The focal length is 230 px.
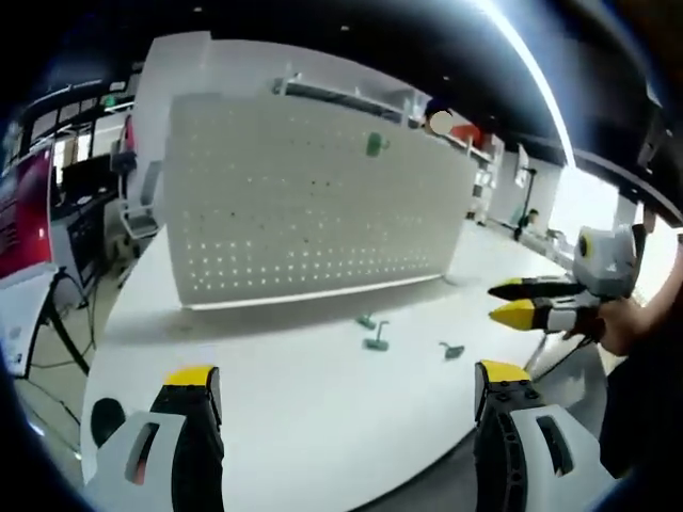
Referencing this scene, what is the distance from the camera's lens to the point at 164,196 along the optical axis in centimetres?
25.0

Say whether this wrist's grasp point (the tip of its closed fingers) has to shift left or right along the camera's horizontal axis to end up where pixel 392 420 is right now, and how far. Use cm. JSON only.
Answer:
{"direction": "right", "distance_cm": 6.4}

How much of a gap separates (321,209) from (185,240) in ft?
0.788

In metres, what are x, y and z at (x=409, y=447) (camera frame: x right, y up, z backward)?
(0.079, -0.229, -0.200)

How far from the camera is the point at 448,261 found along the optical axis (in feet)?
2.174

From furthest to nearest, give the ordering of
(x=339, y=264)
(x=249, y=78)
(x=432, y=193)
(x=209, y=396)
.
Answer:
(x=249, y=78), (x=432, y=193), (x=339, y=264), (x=209, y=396)

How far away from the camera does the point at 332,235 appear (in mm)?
423

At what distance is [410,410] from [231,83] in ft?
10.043

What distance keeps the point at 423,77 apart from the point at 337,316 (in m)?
3.604

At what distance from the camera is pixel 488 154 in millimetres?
3574

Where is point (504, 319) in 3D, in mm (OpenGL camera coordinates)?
(158, -58, -180)

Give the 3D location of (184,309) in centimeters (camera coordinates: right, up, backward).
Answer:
(-30.6, -9.3, -34.5)

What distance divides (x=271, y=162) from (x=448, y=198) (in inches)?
17.40

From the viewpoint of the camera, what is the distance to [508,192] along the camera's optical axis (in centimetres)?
392.0

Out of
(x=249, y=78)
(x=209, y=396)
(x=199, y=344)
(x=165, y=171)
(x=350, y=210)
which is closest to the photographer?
(x=209, y=396)

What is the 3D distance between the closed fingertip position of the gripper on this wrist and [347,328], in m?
0.286

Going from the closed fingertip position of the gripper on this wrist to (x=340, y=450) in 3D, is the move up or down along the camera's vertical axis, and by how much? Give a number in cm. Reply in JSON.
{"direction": "down", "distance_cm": 16.8}

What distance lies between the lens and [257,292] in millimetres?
403

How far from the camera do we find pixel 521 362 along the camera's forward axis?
33.8cm

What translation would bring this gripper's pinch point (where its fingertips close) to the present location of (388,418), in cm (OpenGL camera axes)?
(6.0, -15.6, -11.7)

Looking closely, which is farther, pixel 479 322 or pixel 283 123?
pixel 479 322

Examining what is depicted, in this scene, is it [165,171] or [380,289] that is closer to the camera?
[165,171]

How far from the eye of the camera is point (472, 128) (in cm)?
333.4

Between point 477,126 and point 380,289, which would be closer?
point 380,289

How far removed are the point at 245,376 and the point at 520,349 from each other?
1.815ft

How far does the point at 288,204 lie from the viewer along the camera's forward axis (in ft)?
1.166

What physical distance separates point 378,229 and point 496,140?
508.2cm
